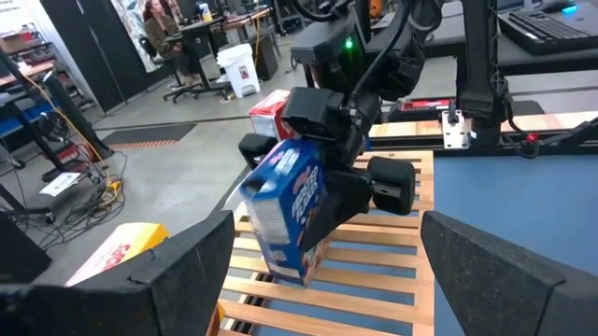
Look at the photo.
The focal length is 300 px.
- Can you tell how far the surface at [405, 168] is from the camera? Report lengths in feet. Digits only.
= 0.8
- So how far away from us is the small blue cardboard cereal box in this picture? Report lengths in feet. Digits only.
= 0.8
